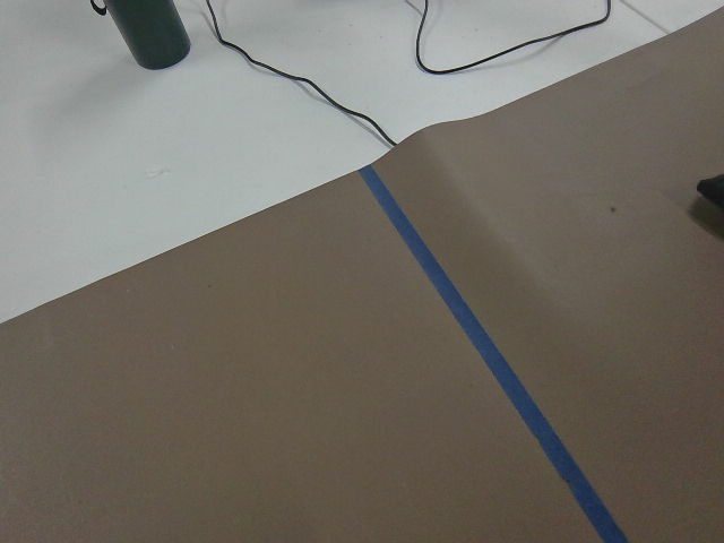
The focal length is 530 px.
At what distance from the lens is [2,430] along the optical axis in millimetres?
300

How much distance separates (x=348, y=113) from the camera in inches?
22.08

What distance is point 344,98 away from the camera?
1.884ft

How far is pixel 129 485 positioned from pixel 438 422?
165mm

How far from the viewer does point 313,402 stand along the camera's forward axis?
288 mm

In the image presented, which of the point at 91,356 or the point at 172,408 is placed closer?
the point at 172,408

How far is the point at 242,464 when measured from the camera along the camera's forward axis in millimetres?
275

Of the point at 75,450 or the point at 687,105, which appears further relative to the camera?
the point at 687,105

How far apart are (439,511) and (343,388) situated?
7.9 centimetres

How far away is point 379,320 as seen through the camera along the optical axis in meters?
0.310

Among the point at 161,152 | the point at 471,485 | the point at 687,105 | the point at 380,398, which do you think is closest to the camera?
the point at 471,485

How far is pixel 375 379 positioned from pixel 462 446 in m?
0.058

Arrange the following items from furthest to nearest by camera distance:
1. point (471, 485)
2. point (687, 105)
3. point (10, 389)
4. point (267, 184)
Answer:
point (267, 184) > point (687, 105) > point (10, 389) > point (471, 485)

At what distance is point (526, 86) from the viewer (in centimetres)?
55.5

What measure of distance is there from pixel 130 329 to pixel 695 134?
395mm

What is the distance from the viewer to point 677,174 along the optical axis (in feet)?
1.123

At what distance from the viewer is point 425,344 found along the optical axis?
0.299 metres

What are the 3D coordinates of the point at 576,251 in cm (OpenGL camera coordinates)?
(13.0, 1.4, -32.0)

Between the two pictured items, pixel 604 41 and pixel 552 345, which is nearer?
pixel 552 345

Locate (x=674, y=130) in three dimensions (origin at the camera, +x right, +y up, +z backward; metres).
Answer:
(0.215, 0.099, -0.362)

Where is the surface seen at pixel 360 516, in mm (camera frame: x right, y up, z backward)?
(-1, -117, -255)

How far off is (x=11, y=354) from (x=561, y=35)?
608 millimetres

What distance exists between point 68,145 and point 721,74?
2.037ft
